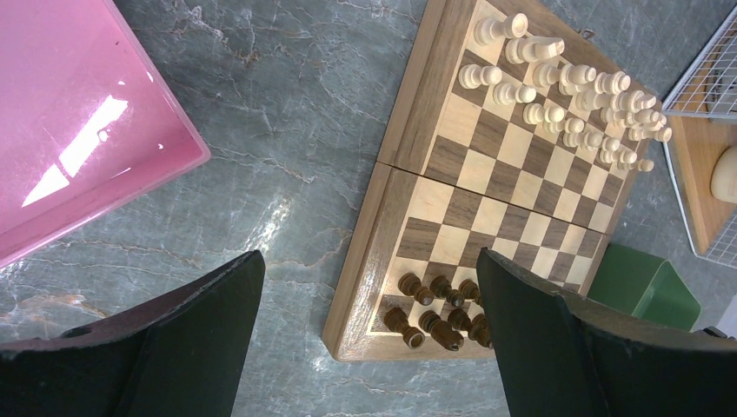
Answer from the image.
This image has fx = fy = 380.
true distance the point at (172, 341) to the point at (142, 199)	15.2 centimeters
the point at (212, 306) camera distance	10.0 centimeters
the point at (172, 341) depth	8.0 centimeters
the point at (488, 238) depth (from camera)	30.4 centimeters
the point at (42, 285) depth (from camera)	19.2 centimeters
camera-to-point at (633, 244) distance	47.6 centimeters
